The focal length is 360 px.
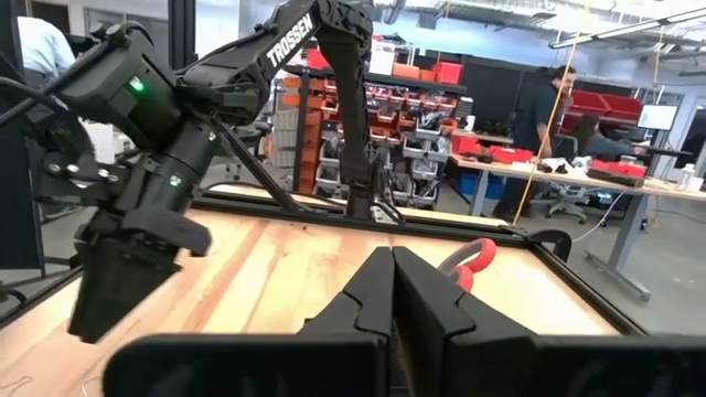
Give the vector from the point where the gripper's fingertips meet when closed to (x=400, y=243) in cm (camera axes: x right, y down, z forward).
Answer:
(7.7, 6.1, 57.0)

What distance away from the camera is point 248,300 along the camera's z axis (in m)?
0.44

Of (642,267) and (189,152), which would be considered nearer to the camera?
(189,152)

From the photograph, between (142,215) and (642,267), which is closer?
(142,215)

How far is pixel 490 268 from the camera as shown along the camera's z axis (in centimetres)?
62.6

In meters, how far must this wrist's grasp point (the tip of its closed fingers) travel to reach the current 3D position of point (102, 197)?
0.27

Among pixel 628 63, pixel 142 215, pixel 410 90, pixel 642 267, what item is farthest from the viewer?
pixel 628 63

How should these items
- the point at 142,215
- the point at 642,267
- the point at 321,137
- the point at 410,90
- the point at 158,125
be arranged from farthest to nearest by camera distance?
1. the point at 642,267
2. the point at 321,137
3. the point at 410,90
4. the point at 158,125
5. the point at 142,215

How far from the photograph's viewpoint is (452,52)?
4484mm

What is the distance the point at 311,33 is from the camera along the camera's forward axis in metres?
0.47

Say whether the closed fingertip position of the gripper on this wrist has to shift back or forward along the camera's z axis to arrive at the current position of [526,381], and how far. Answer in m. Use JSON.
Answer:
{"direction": "back", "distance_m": 0.073}

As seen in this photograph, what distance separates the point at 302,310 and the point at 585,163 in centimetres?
265.1

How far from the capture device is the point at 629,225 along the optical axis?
2567mm

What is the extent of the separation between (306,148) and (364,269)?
2445 mm

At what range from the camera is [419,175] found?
7.382ft

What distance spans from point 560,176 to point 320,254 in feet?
6.72

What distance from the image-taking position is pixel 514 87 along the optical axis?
13.479 ft

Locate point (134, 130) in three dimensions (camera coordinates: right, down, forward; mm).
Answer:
(-184, -59, 296)

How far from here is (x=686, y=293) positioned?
2.53 m

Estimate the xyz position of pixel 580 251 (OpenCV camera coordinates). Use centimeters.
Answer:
(190.2, 42.9, 299.5)

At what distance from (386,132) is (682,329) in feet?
6.83

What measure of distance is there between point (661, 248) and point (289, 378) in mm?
4488

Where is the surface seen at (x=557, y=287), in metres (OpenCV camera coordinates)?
(0.337, 0.143, 0.591)

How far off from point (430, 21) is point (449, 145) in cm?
297.5

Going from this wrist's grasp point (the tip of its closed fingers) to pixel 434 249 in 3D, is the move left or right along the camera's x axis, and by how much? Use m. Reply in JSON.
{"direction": "right", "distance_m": 0.138}

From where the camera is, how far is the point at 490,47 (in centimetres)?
446.8

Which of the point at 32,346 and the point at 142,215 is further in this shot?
the point at 32,346
